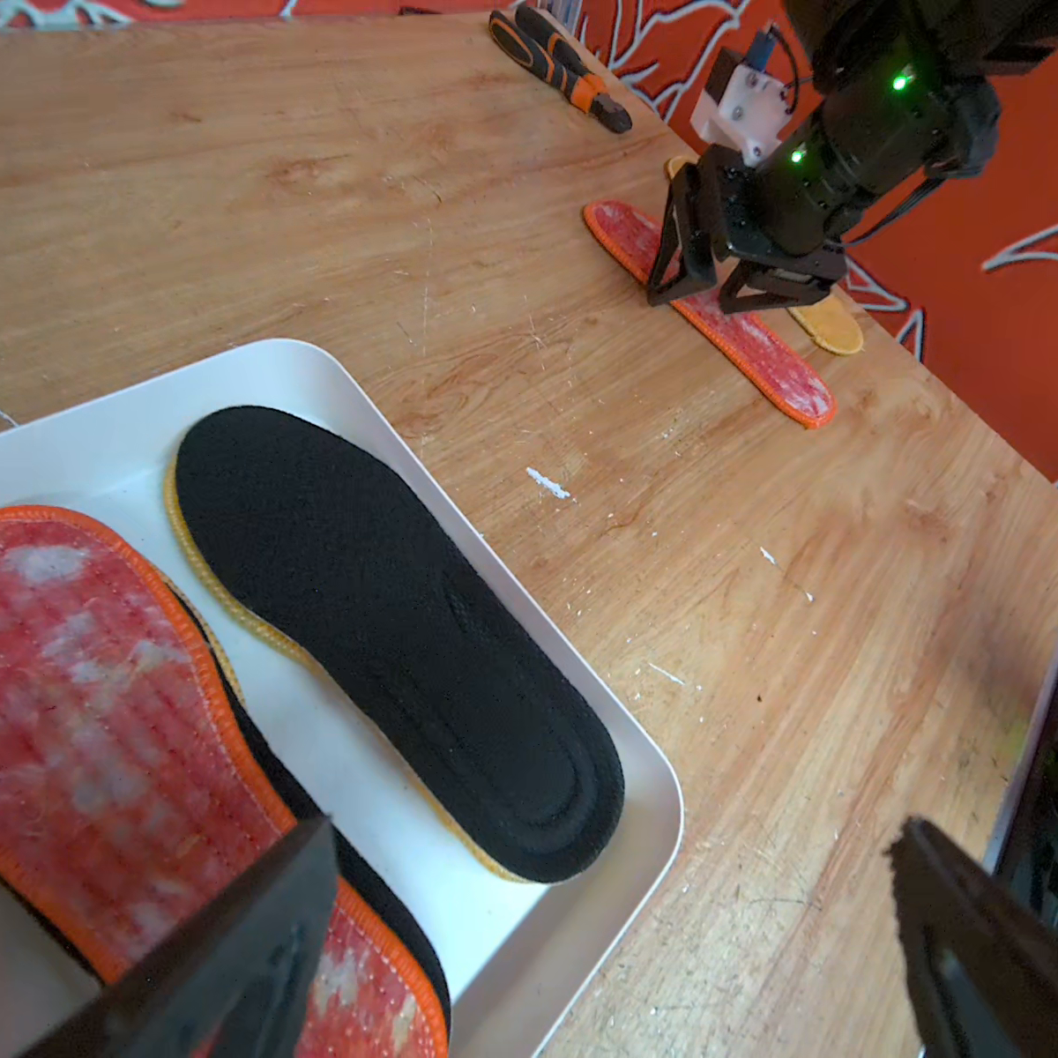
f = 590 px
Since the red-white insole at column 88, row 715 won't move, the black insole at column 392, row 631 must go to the left in the image to meet it.
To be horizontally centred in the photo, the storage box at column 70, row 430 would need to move right.
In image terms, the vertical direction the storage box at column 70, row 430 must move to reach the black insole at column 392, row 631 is down.
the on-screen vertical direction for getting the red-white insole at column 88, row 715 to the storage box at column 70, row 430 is up
